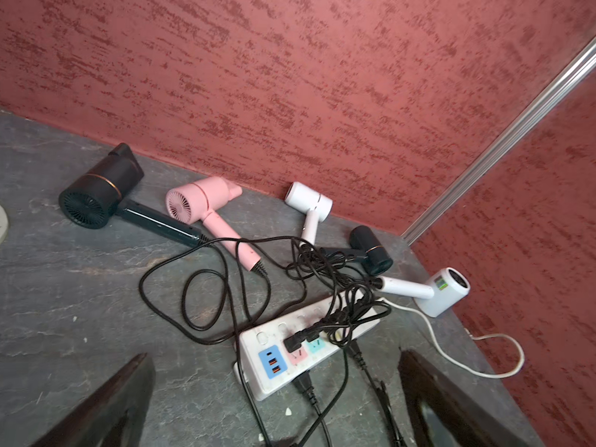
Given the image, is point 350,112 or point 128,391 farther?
point 350,112

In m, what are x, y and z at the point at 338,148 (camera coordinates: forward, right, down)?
(0.673, 0.103, -0.186)

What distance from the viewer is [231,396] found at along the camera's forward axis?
1.022 feet

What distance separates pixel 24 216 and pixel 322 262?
19.94 inches

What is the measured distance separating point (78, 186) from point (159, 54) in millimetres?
282

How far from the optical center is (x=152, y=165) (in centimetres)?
52.5

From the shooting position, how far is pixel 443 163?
2.654 feet

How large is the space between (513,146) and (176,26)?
92.0 centimetres

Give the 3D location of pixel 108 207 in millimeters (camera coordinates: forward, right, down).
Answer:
(344, -278, -22)

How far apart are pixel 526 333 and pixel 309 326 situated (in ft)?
2.033

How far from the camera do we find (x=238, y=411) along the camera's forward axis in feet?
1.001

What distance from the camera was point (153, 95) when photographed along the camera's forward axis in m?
0.488

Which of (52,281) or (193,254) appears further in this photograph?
(193,254)

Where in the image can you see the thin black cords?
[323, 263]

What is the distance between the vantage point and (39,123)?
0.438 metres

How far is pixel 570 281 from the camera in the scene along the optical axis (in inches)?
25.17

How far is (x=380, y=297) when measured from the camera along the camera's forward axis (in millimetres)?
628

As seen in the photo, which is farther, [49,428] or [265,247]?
[265,247]
